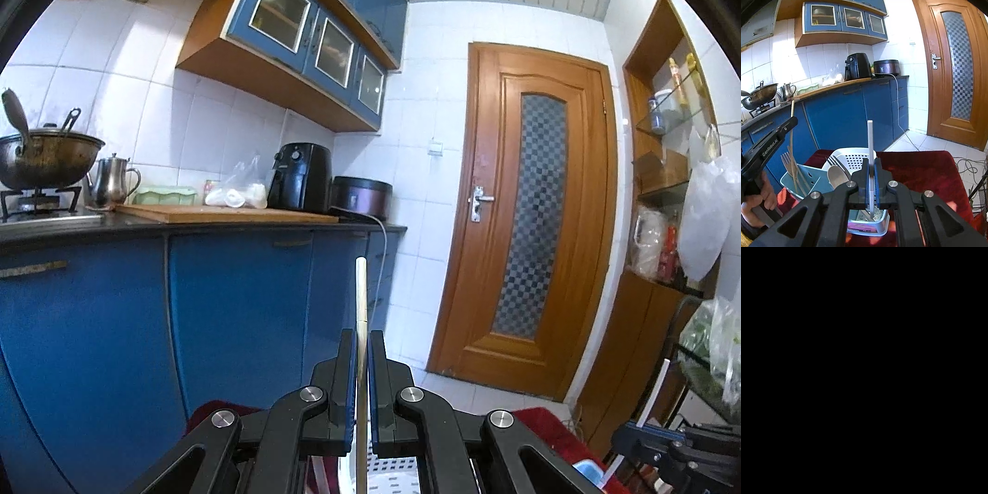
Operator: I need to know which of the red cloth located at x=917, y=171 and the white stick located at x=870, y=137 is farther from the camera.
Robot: The red cloth.
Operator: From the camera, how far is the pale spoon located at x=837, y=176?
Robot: 15.5 cm.
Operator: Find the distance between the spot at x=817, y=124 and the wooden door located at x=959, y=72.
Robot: 140.3 cm.
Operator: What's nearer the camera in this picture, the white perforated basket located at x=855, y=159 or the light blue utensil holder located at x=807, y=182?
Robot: The light blue utensil holder.
